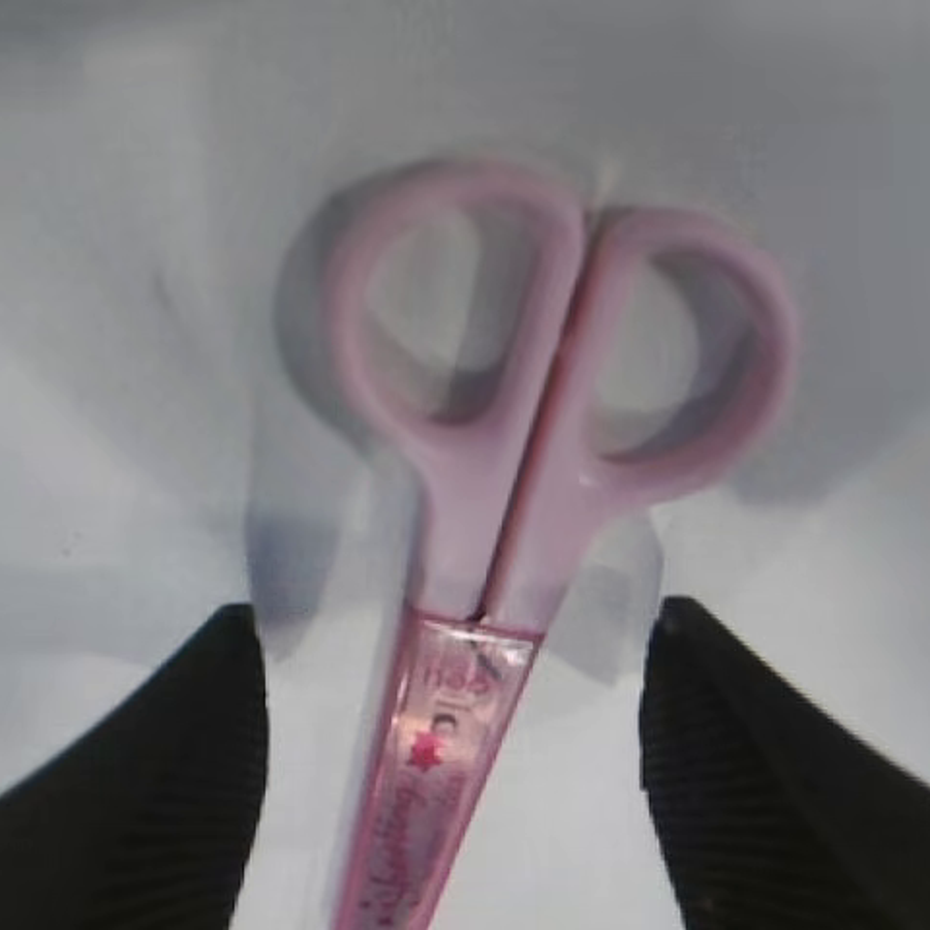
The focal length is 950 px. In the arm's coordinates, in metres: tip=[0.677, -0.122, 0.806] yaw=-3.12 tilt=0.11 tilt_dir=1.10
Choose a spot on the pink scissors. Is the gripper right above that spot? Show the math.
Pink scissors: at (524, 485)
Spot straight below the gripper: (449, 629)
Error right in the image ~ 0.008 m
Error up in the image ~ 0.023 m
Image right, in the arm's axes = (cos(yaw), sin(yaw)) = (cos(-3.12), sin(-3.12)) = (-1.000, -0.022)
Image up, in the arm's axes = (-sin(yaw), cos(yaw)) = (0.022, -1.000)
Move = error right * image right + error up * image up = 0.008 * (-1.000, -0.022) + 0.023 * (0.022, -1.000) = (-0.007, -0.023) m
Target = tip + move = (0.677, -0.122) + (-0.007, -0.023) = (0.670, -0.145) m
Length of the move = sqrt((-0.007)**2 + (-0.023)**2) = 0.024 m
Lined up (within 0.02 m)? 0.024 >= 0.02, so no
